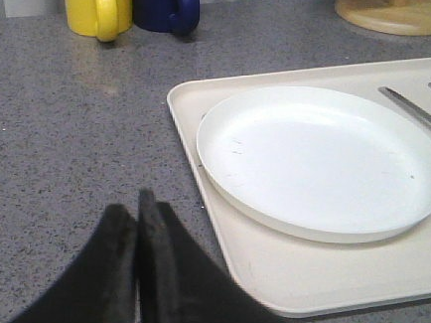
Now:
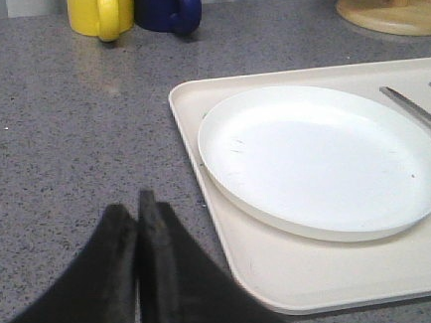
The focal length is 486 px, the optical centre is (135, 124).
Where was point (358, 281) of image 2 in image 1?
[357, 284]
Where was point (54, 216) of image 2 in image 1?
[51, 217]
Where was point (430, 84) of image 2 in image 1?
[429, 85]
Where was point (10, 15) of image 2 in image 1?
[8, 15]
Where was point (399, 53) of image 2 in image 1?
[398, 53]
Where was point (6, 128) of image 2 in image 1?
[3, 129]
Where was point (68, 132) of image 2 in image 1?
[65, 133]
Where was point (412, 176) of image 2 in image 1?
[411, 177]
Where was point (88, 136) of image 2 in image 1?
[86, 137]
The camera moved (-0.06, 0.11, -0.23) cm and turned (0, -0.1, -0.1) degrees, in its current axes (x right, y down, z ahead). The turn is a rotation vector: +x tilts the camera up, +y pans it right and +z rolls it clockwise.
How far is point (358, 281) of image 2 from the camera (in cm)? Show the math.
Same point in image 1: (357, 284)
Lens distortion: small
With the camera's turn undone = (357, 284) rotated by (0, 0.1, 0.1) degrees = (358, 285)
Shift in y = 285 - 281 = 4 px, too small to triangulate
Estimated depth: about 30.6 cm
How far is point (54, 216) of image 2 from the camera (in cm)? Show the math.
Same point in image 1: (51, 217)
Lens distortion: small
With the camera's turn undone = (51, 217) rotated by (0, 0.1, 0.1) degrees = (52, 217)
Shift in x = 52 - 54 = -2 px, too small to triangulate
Estimated depth: about 36.2 cm
